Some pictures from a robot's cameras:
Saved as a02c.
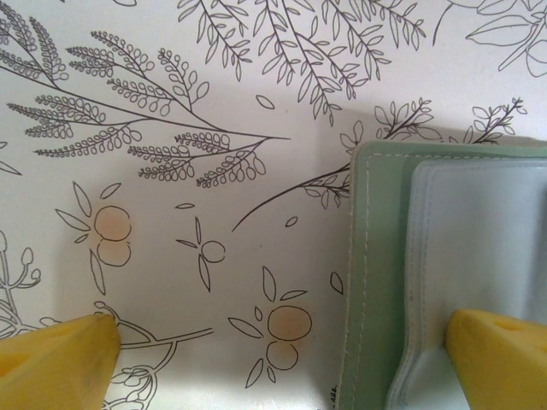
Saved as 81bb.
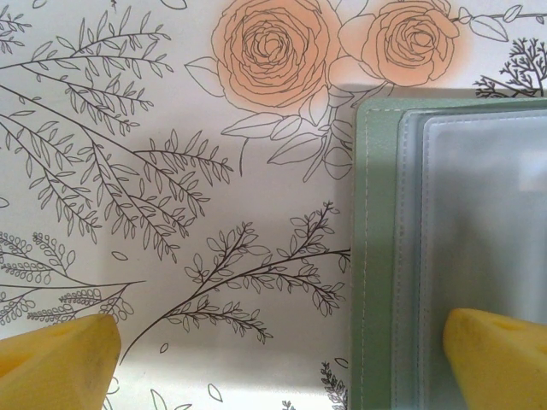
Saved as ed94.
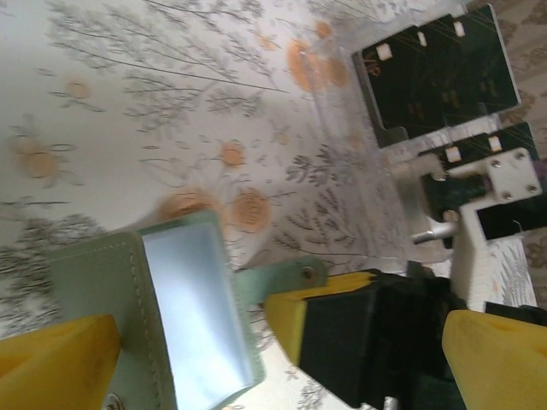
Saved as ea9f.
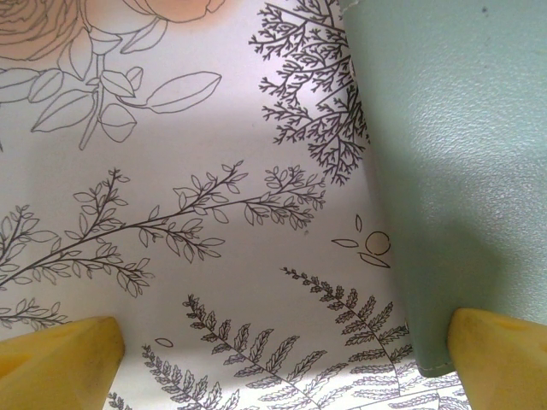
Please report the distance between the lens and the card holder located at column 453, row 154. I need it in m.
0.080 meters

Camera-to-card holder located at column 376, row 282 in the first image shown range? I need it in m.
0.089 meters

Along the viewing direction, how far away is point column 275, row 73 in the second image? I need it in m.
0.104 meters

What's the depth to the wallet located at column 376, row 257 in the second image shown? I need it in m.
0.093 meters

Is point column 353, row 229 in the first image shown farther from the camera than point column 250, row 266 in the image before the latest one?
no

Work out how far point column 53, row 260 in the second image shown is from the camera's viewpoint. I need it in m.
0.112 meters

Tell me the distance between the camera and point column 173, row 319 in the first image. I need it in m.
0.096 meters

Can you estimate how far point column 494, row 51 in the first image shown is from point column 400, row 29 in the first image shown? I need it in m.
0.027 meters

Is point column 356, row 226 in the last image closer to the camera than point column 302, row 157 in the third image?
yes

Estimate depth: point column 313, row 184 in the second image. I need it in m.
0.104 meters

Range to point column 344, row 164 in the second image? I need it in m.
0.103 meters

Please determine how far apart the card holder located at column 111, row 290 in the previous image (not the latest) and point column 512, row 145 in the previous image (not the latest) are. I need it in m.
0.294 meters

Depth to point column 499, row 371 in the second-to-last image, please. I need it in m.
0.072 meters

